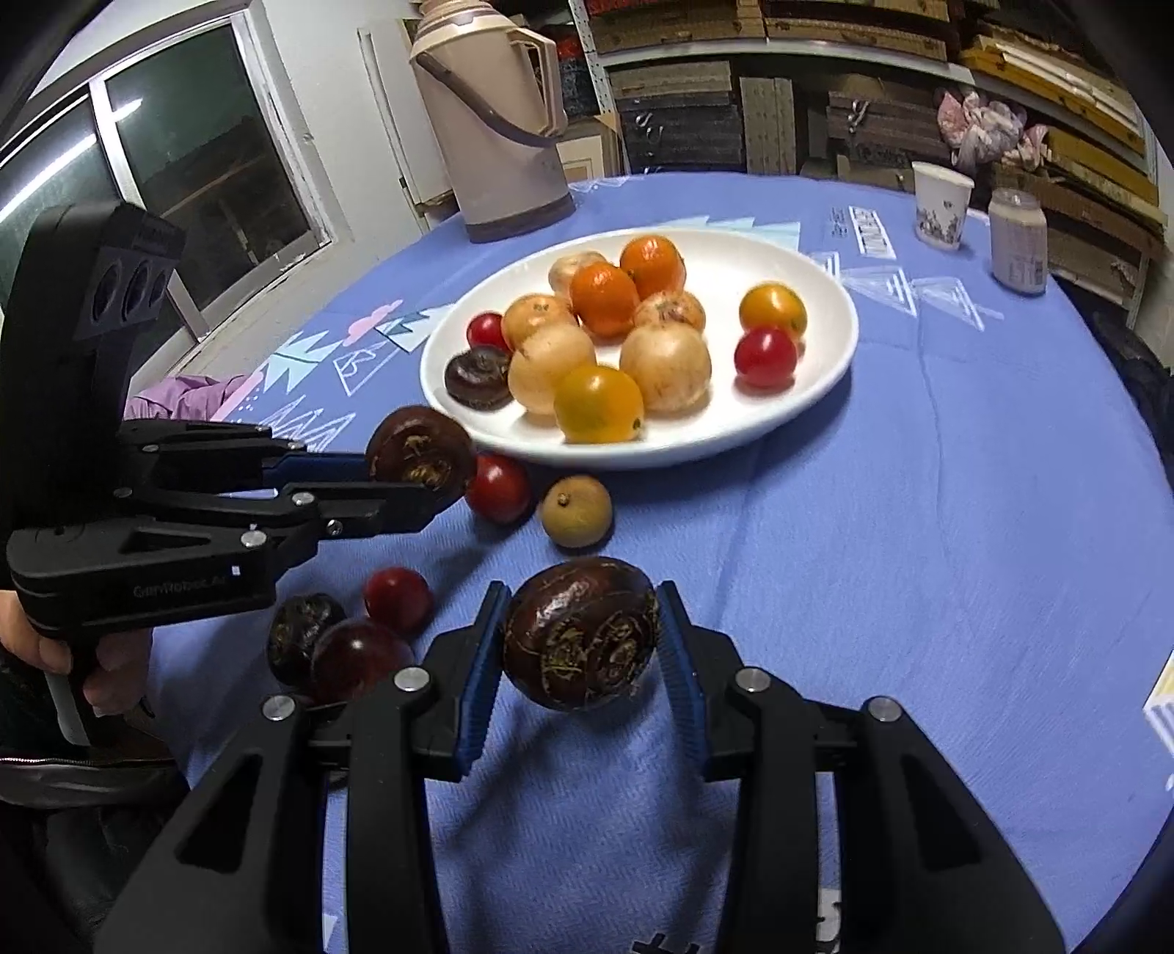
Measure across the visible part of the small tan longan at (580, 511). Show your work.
Physical span: about 2.8 cm
Opposite edges: (540, 520), (611, 505)
Apparent span = sqrt((611 - 540)^2 + (520 - 505)^2) = 73 px
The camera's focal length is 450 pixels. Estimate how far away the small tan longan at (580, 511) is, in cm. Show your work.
Distance from the camera = focal length * physical span / apparent span = 450 * 2.8 / 73 = 17.3 cm
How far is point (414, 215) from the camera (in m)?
1.371
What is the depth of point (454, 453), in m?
0.154
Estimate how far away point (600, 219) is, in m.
0.481
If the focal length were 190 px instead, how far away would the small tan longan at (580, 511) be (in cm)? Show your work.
Distance from the camera = focal length * physical span / apparent span = 190 * 2.8 / 73 = 7.3 cm
